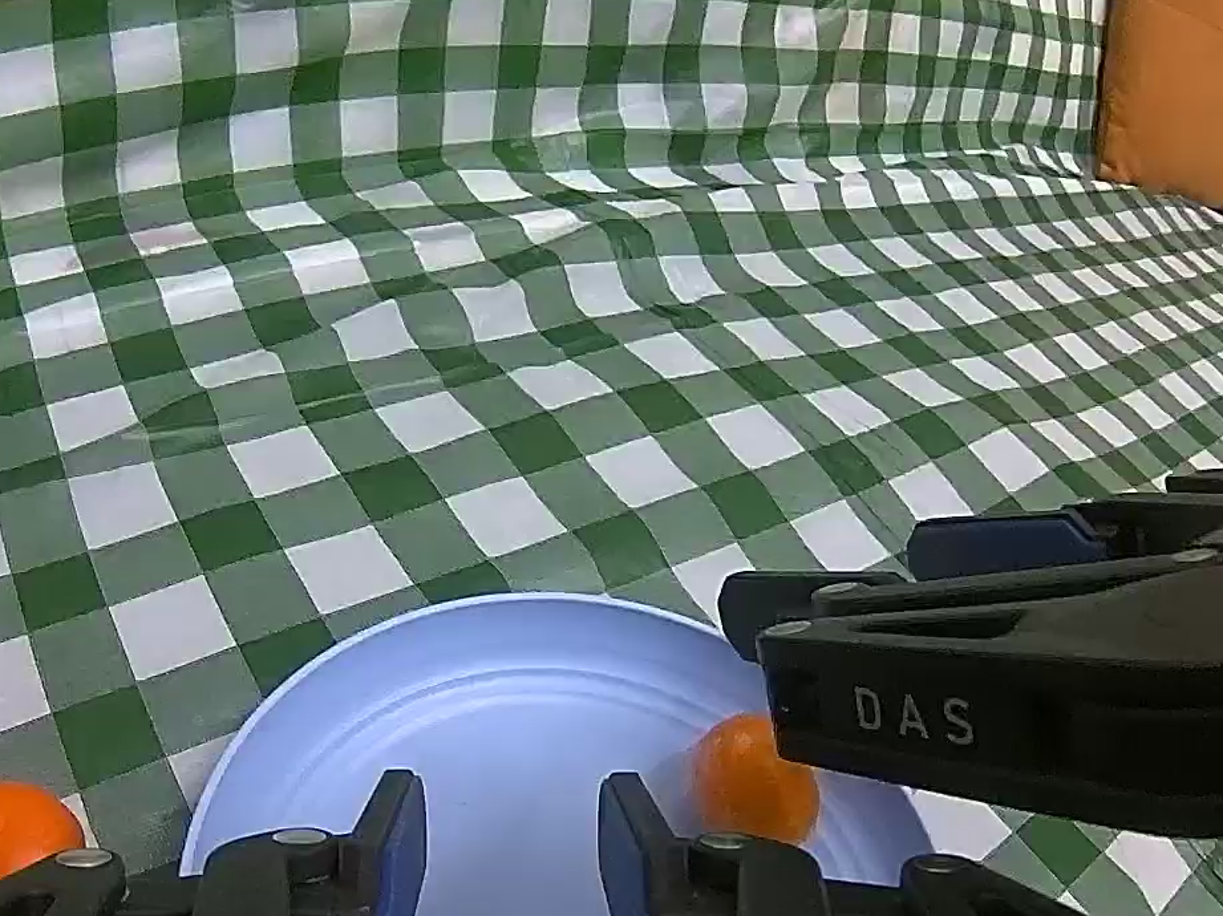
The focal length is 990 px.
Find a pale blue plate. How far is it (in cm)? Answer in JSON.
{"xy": [332, 733], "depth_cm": 26.1}
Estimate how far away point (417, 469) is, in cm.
36.0
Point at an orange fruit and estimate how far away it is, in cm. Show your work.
Location: (750, 779)
Endpoints: (691, 767), (819, 785)
Span in pixels = √((819 − 691)² + (785 − 767)²) = 129 px
Actual span ≈ 3.6 cm
Distance from the camera = focal length × actual span / span in pixels = 990 × 3.6 / 129 = 27.6 cm
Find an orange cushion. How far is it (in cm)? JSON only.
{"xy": [1209, 29], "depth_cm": 74.7}
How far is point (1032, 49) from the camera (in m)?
0.728
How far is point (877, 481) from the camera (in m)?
0.401
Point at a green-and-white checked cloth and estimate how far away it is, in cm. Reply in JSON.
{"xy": [545, 202], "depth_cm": 51.7}
